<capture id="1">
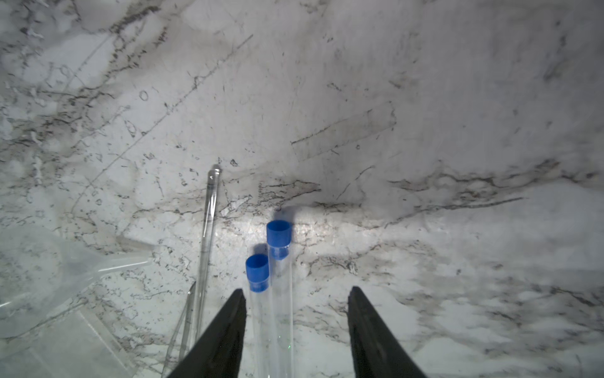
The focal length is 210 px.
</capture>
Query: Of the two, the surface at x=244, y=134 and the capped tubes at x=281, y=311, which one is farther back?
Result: the capped tubes at x=281, y=311
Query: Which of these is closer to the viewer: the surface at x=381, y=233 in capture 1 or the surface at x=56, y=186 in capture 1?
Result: the surface at x=381, y=233 in capture 1
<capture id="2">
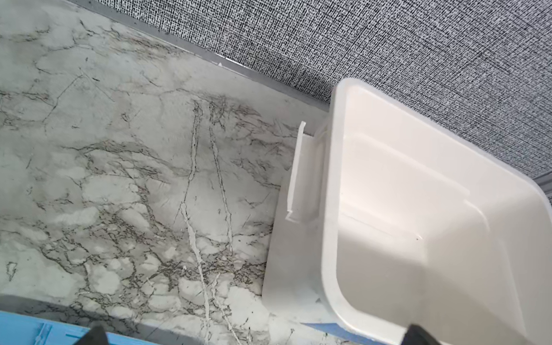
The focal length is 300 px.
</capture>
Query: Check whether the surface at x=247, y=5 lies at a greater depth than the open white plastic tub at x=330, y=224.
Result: yes
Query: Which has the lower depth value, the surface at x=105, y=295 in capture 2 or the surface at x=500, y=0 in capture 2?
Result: the surface at x=105, y=295 in capture 2
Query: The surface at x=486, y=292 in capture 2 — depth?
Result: 16.3 in
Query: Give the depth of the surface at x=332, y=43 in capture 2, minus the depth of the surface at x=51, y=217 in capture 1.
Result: 13.6 in
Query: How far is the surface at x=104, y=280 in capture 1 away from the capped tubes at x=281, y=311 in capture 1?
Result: 5.8 in
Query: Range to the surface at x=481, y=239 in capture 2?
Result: 17.6 in
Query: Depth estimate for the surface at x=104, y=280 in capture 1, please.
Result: 6.8 in
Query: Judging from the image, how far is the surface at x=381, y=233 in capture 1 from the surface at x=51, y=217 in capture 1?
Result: 9.6 in
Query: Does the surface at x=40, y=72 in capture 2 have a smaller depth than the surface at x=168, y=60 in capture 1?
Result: no
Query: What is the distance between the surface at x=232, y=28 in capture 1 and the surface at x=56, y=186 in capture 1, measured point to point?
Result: 6.6 in
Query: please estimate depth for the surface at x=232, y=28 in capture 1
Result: 4.4 in
